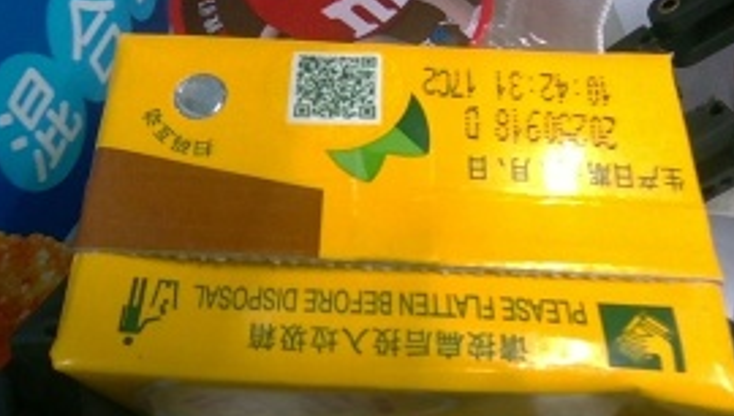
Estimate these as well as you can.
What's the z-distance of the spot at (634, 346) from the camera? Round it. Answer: 0.07 m, roughly.
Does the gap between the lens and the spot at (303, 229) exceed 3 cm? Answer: yes
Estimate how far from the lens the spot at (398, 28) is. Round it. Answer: It's 0.11 m away.
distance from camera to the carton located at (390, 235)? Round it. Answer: About 0.07 m from the camera.
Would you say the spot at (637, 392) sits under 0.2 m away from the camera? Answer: yes
